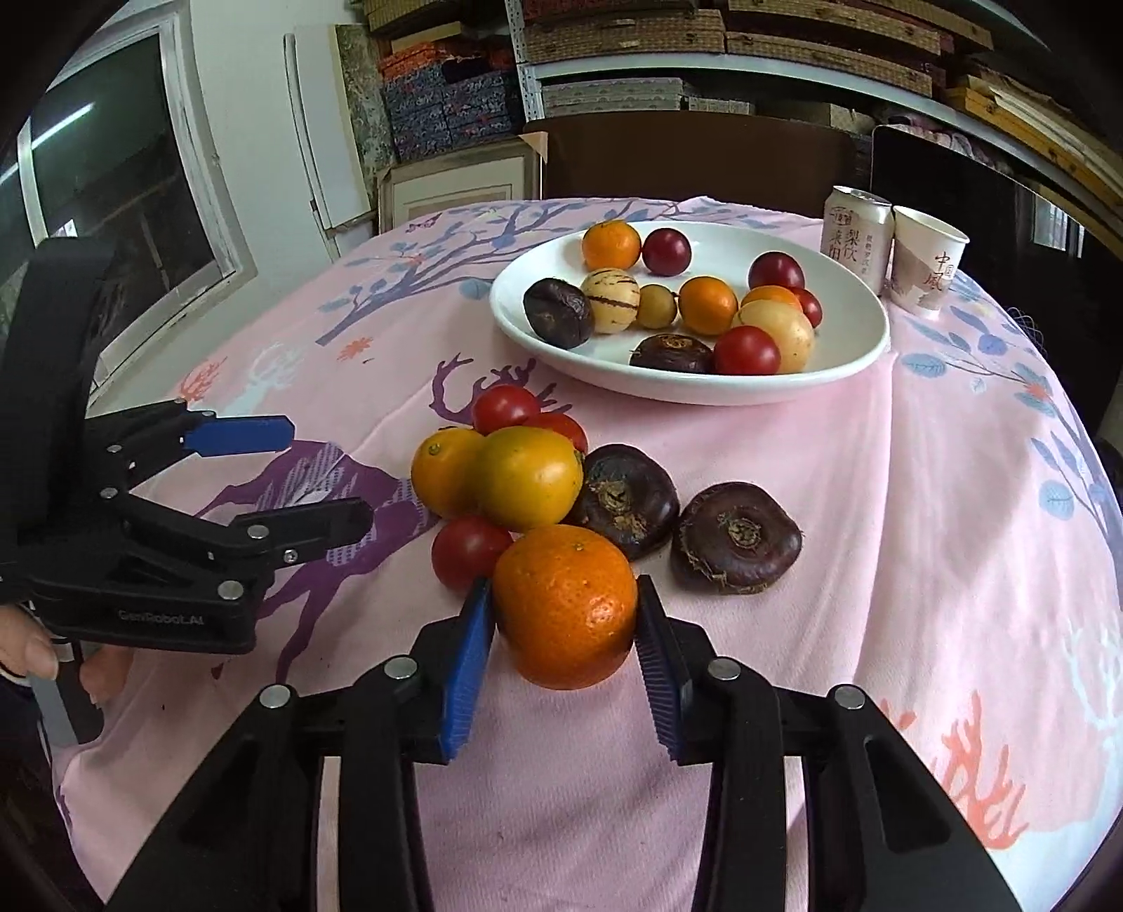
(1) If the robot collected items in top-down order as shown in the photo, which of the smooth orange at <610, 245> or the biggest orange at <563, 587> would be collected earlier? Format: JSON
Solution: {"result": "the smooth orange"}
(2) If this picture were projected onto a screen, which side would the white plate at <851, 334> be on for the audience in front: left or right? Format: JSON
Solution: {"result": "right"}
